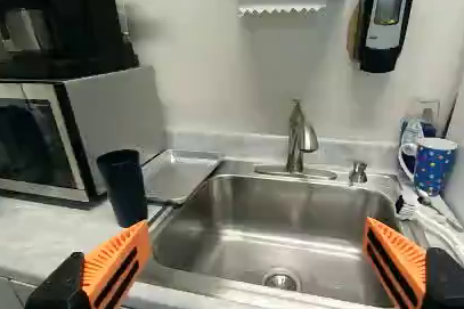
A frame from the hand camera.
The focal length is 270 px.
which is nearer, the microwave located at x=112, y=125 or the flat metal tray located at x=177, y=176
The microwave.

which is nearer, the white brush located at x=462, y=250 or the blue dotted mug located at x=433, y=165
The white brush.

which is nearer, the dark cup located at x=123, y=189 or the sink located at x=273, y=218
The dark cup.

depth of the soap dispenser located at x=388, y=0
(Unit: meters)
0.646 meters.

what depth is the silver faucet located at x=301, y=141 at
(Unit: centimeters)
78.2 centimeters.

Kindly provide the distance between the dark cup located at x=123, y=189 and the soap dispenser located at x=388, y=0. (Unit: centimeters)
75.7 centimeters.

